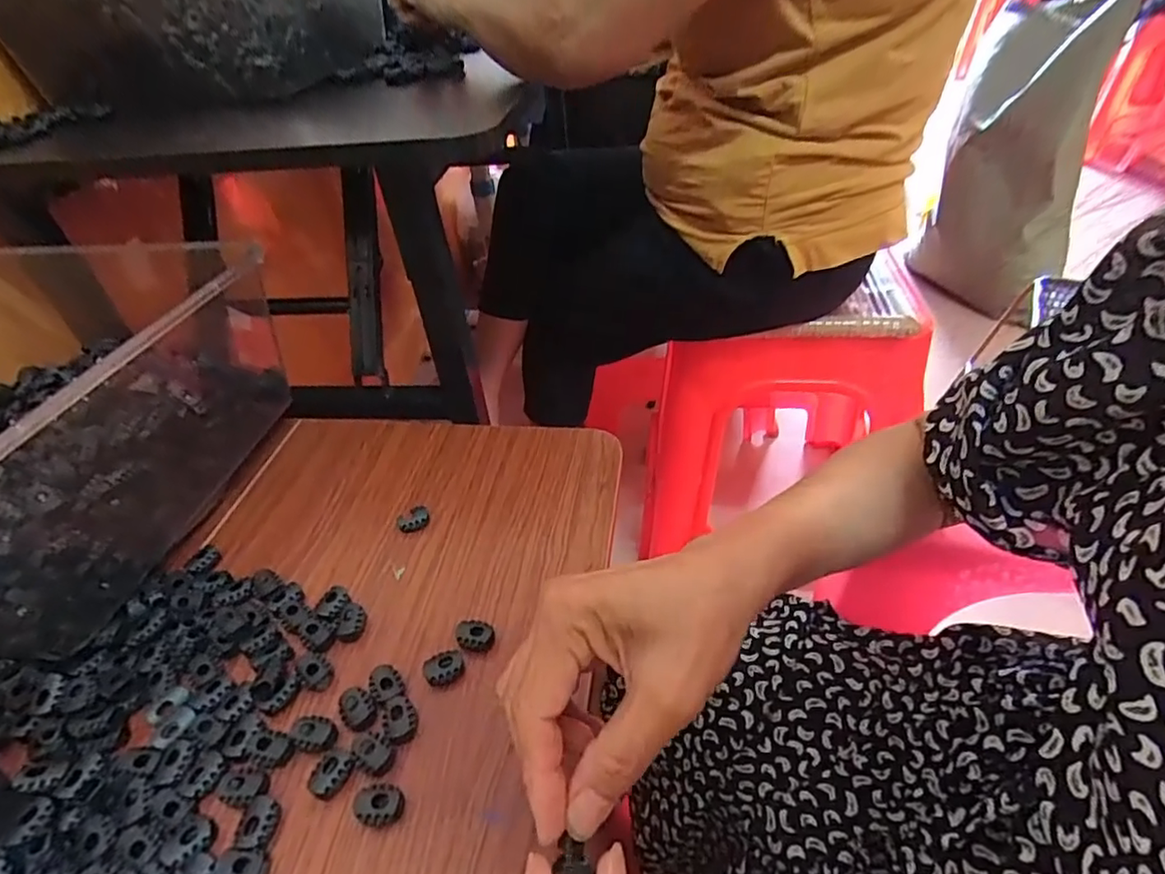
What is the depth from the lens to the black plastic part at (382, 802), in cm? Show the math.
Edge pixels: (352, 805), (405, 805)
Physical size across the view ≈ 2.5 cm
Size in pixels = 405 - 352 = 53 px
Focal length ≈ 600 px
Distance = focal length × physical size / size in pixels = 600 × 2.5 / 53 = 28.3 cm
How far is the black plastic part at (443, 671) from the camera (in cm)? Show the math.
Edge pixels: (422, 668), (465, 668)
Physical size across the view ≈ 2.4 cm
Size in pixels = 465 - 422 = 43 px
Distance = focal length × physical size / size in pixels = 600 × 2.4 / 43 = 33.5 cm
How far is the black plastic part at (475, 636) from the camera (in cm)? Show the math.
Edge pixels: (455, 636), (495, 636)
Physical size across the view ≈ 2.4 cm
Size in pixels = 495 - 455 = 40 px
Distance = focal length × physical size / size in pixels = 600 × 2.4 / 40 = 36.0 cm
